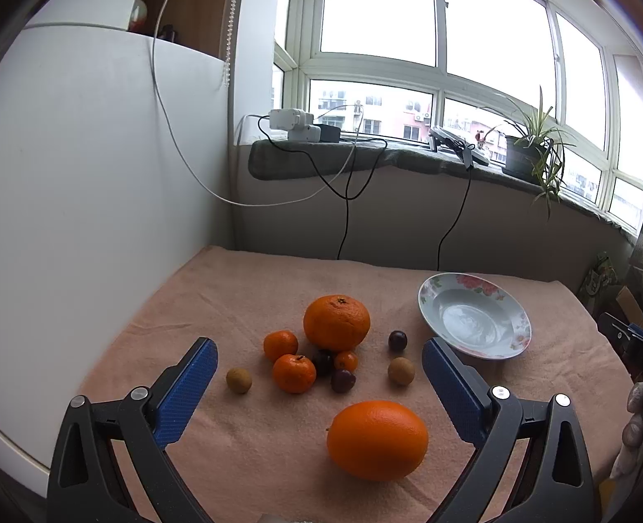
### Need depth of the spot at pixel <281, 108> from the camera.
1052 mm or so.

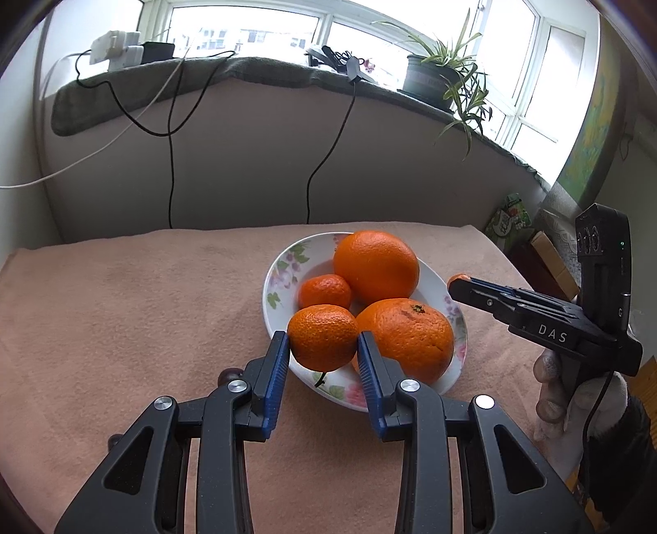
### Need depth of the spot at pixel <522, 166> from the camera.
593 mm or so.

